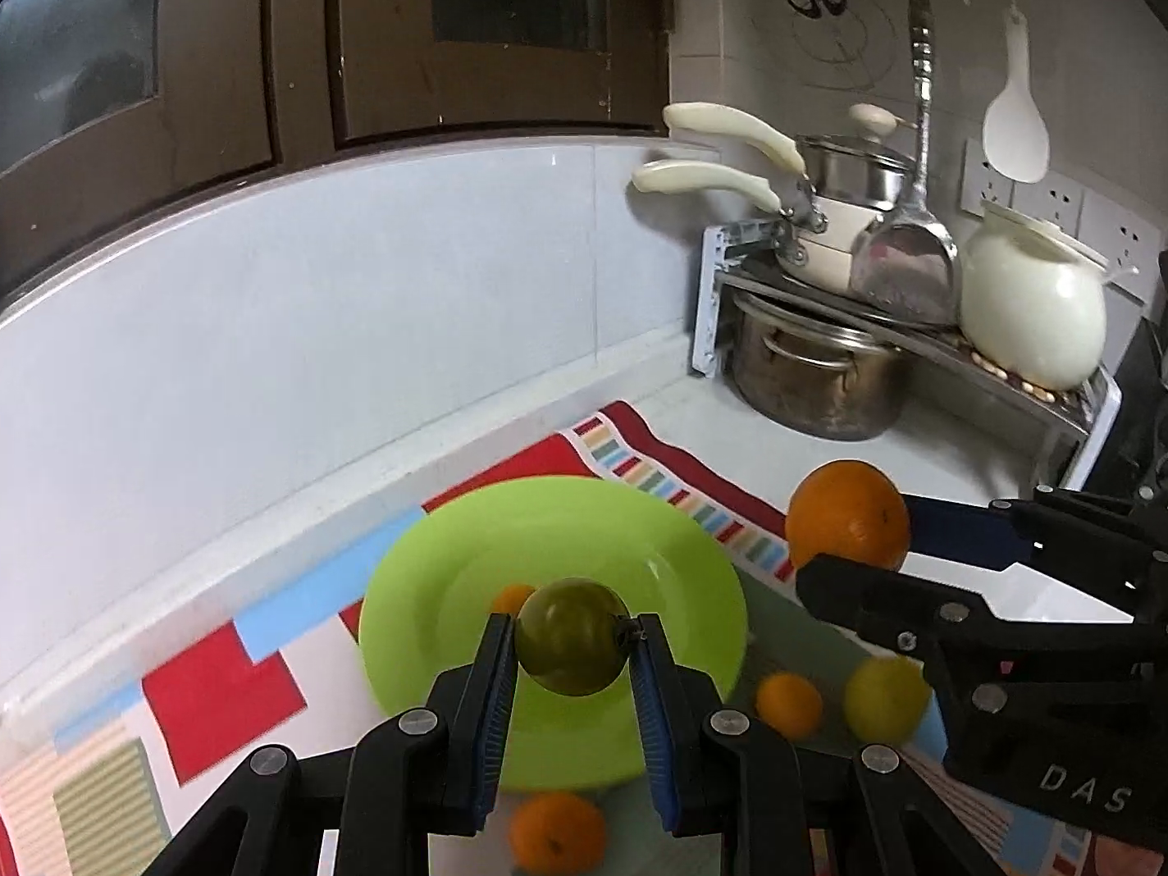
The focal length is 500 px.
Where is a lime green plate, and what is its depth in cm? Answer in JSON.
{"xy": [446, 566], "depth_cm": 31.2}
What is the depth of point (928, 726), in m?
0.216
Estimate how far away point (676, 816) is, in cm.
6.6
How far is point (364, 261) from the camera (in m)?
0.255
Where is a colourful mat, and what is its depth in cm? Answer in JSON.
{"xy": [225, 689], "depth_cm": 23.9}
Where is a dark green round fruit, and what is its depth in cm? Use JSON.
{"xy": [569, 636], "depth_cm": 10.5}
